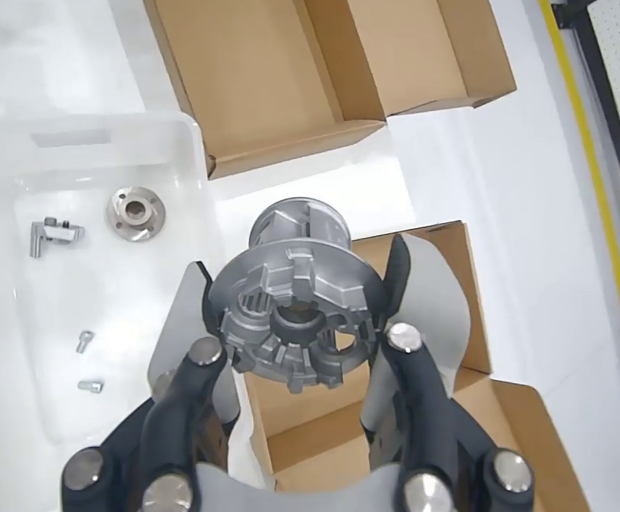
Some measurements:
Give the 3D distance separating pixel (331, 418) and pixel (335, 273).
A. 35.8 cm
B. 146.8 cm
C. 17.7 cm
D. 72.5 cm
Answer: A
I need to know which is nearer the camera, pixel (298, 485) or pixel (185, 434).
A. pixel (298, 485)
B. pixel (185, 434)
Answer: B
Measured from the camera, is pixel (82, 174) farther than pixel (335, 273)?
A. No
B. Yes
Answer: B
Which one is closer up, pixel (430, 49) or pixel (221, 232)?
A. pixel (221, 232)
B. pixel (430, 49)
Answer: A
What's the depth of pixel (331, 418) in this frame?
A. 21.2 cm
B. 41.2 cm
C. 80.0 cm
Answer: B
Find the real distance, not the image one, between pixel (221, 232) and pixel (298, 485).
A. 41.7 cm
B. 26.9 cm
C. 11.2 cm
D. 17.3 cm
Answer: B
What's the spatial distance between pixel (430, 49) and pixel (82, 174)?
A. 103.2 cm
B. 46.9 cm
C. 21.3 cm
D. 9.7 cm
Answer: B
